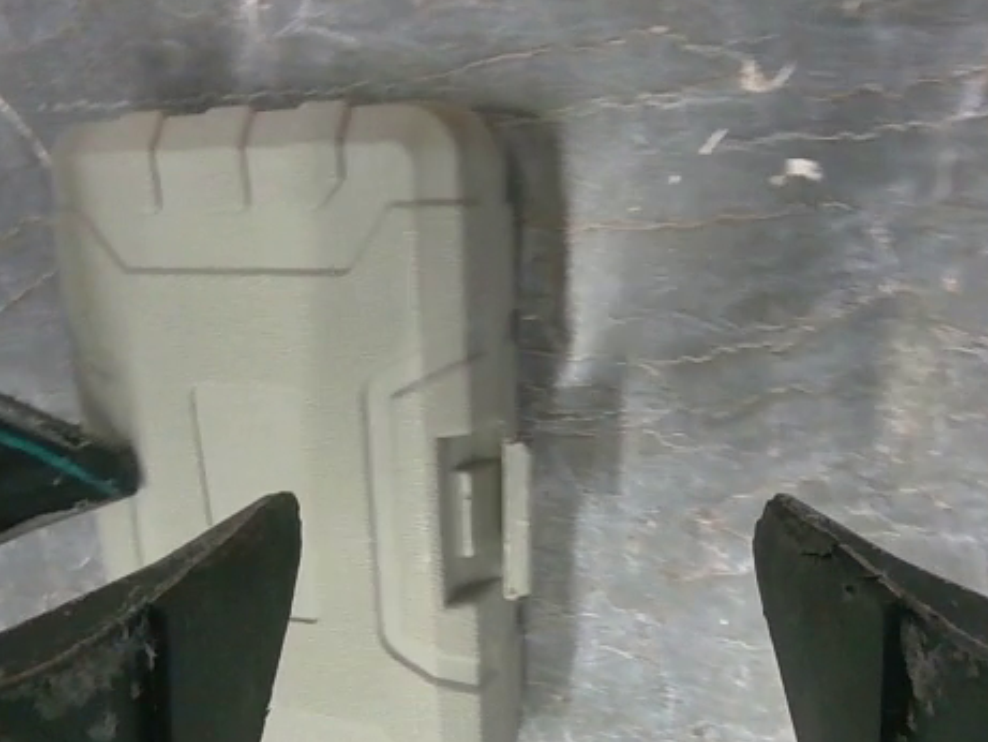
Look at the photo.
Would moving the gripper 2.1 inches in its pointing direction leave it still before the moulded grey plastic case located at (286,277)? Yes or no?
=> yes
How big is the sideways gap from the hand to the moulded grey plastic case located at (286,277), and which way?
=> 2.2 inches to the left
